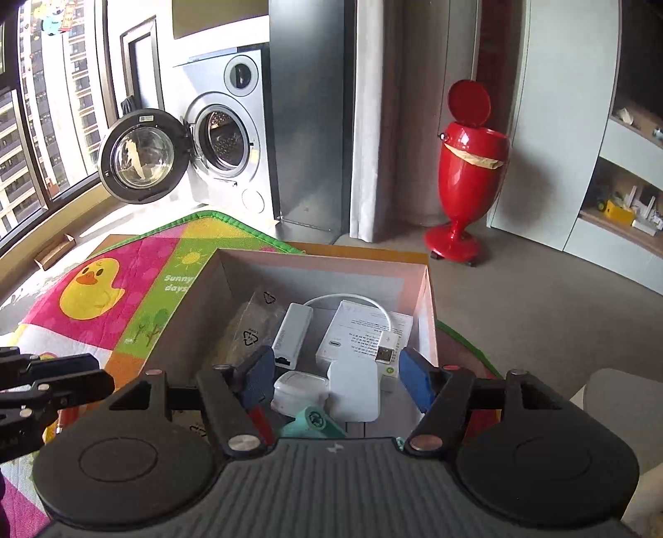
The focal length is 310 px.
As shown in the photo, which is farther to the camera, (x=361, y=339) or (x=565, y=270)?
(x=565, y=270)

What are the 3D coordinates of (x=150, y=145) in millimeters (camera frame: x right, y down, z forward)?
(-975, -708, 1305)

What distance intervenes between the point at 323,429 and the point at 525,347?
39.99 inches

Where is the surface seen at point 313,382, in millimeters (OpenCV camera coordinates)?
(-16, 71, 206)

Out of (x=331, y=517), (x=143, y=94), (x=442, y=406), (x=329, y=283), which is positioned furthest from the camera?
(x=143, y=94)

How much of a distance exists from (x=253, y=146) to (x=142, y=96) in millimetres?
1013

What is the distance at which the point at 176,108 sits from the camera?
1.25 metres

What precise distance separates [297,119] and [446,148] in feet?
1.87

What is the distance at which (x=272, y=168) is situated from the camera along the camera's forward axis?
1264 millimetres

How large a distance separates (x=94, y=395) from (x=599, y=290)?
5.721 ft

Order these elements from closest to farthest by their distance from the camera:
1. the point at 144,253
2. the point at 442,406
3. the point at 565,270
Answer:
the point at 442,406
the point at 144,253
the point at 565,270

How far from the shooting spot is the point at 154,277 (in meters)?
0.34

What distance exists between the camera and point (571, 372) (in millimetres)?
826

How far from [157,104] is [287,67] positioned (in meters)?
0.96

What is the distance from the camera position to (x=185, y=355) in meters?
0.22

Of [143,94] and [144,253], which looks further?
[143,94]

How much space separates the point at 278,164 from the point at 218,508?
4.400 ft

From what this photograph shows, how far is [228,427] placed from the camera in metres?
0.06

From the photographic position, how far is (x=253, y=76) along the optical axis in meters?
0.99

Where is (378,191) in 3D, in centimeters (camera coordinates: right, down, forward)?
(16.6, -34.5, 116.1)

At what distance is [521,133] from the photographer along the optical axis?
1096mm

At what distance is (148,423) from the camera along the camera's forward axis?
55mm

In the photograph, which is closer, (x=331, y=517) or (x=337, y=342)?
(x=331, y=517)
